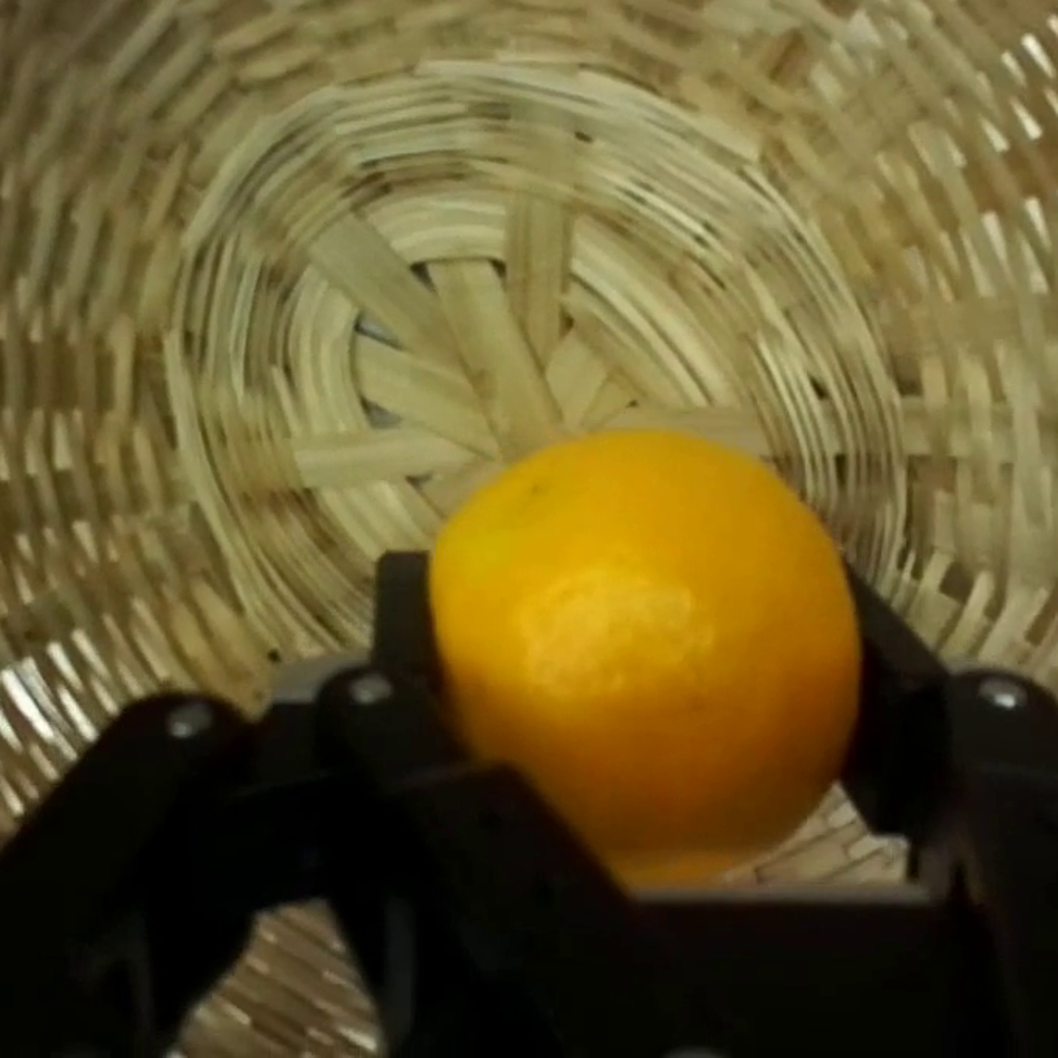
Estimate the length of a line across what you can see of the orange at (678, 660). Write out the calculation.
Actual size ~ 5.5 cm
Edge pixels: (483, 487), (826, 791)
Size in the image = sqrt((826 - 483)**2 + (791 - 487)**2) = 458 px
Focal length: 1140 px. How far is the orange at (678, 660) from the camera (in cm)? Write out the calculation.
Distance = focal length * actual size / size in the image = 1140 * 5.5 / 458 = 13.7 cm
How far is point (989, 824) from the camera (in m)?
0.09
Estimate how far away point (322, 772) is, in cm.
11.6
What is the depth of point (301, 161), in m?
0.16
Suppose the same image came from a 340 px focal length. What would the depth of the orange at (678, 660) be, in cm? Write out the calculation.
Distance = focal length * actual size / size in the image = 340 * 5.5 / 458 = 4.1 cm
